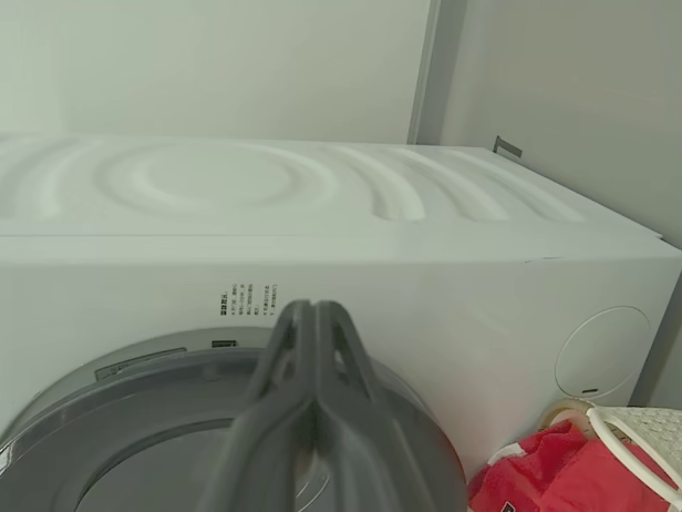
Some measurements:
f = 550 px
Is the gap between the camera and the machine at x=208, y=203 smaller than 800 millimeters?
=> yes
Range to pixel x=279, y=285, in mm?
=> 422 millimeters
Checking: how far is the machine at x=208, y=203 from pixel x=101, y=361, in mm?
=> 175 millimeters
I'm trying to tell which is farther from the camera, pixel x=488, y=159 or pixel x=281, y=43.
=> pixel x=281, y=43
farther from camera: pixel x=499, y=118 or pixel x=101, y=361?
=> pixel x=499, y=118
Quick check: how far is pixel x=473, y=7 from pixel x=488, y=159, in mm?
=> 333 millimeters
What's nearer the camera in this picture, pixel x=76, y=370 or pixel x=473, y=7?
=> pixel x=76, y=370
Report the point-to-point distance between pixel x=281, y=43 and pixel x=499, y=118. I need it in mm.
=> 370 millimeters
